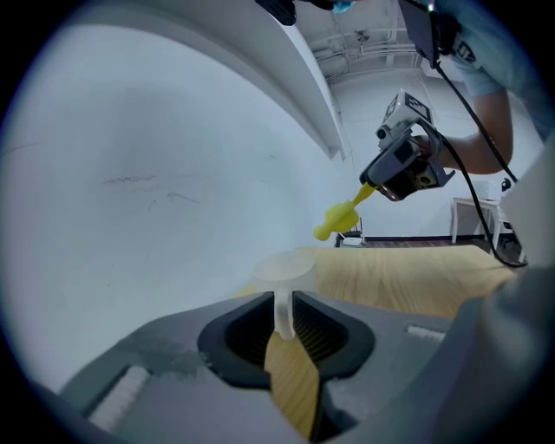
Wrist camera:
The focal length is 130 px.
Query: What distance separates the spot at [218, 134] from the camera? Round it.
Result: 9 in
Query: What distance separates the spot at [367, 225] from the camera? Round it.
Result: 78 in
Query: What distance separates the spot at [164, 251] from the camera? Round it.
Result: 6 in
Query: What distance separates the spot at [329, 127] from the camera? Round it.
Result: 36 in
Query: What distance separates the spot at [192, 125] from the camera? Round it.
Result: 7 in
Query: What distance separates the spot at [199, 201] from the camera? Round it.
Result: 8 in
